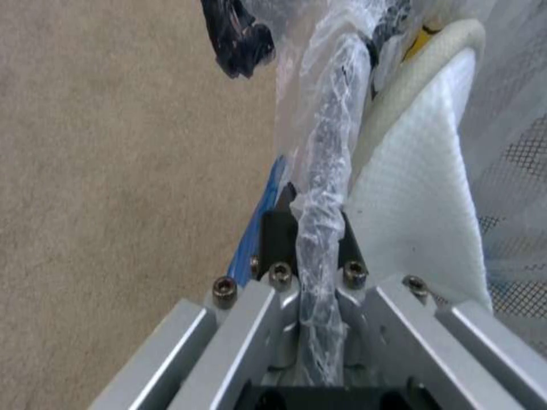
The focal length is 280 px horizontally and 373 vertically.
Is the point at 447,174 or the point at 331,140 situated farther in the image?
the point at 447,174

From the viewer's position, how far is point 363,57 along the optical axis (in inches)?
4.09

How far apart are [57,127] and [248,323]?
51.5 centimetres

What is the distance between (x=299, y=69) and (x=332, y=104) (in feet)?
0.113

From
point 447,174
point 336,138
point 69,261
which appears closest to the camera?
point 336,138

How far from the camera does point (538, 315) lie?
0.197m

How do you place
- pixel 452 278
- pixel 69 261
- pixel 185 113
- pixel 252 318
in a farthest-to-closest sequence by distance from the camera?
pixel 185 113, pixel 69 261, pixel 452 278, pixel 252 318

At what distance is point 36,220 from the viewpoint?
38.7 centimetres

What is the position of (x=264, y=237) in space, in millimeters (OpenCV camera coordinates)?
(-3, 9, 109)

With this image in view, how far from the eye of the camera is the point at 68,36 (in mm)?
515

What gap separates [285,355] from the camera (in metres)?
0.096

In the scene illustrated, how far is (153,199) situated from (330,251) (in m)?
0.390

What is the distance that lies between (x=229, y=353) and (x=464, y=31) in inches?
5.20

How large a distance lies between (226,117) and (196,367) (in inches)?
19.32

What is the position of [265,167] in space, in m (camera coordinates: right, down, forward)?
(-0.011, -0.053, 0.500)

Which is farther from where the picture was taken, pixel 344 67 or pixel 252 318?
pixel 344 67

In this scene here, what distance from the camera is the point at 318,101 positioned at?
110 millimetres

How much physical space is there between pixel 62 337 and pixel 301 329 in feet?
1.250

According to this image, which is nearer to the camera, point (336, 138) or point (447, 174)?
point (336, 138)

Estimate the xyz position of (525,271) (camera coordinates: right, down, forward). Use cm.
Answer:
(19.1, 3.7, 20.6)

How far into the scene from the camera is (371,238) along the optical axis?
15.2 centimetres

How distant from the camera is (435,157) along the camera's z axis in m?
0.126

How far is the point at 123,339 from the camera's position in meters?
0.355
